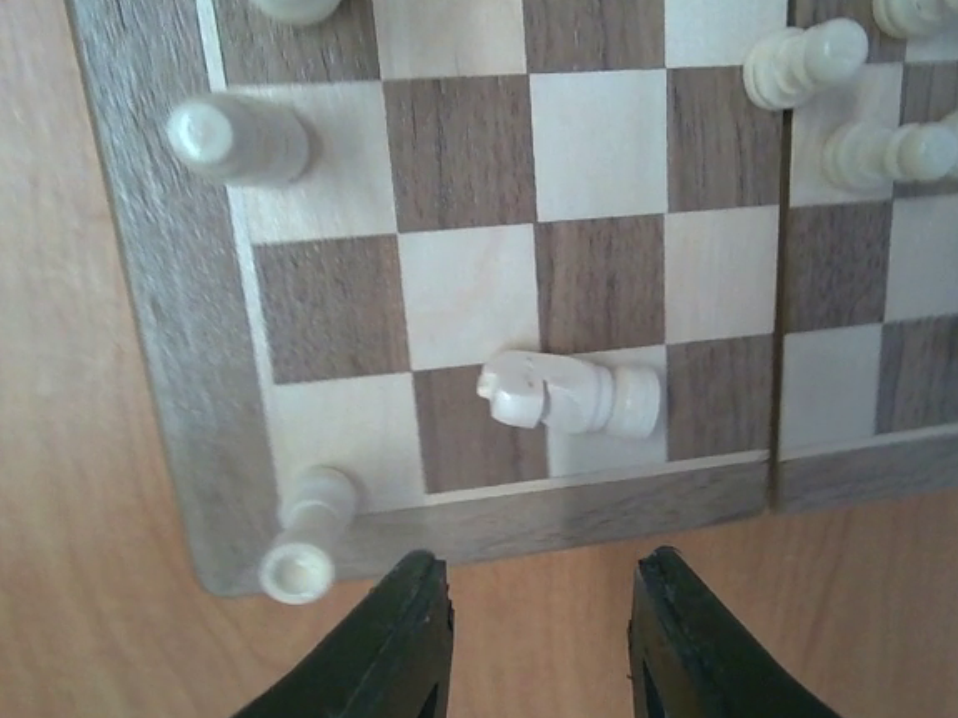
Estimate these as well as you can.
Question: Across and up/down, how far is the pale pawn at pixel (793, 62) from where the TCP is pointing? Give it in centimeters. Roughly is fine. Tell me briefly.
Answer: 5 cm to the right and 7 cm up should do it.

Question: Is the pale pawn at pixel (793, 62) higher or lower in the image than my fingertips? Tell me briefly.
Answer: In the image, the pale pawn at pixel (793, 62) appears higher than the fingertips.

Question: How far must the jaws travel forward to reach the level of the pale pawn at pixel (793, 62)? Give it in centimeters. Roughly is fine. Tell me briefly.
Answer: 7 cm along the approach axis.

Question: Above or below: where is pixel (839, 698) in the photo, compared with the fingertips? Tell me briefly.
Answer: In the photo, pixel (839, 698) is below the fingertips.

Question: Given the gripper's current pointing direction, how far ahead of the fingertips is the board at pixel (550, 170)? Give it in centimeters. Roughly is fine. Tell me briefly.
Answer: Around 7 cm to go.

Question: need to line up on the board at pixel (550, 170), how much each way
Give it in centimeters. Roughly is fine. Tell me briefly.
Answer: It needs 0 cm to the right and 5 cm up.

